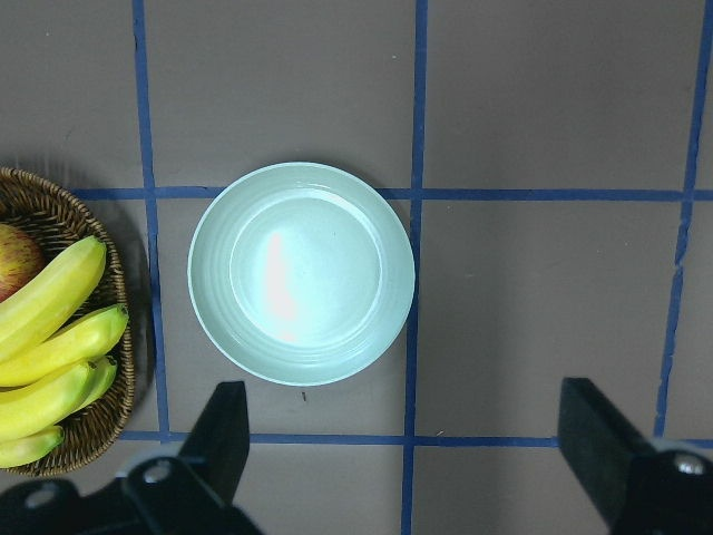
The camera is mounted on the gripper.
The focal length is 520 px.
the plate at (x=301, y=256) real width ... 19.6 cm
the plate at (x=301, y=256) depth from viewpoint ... 46.7 cm
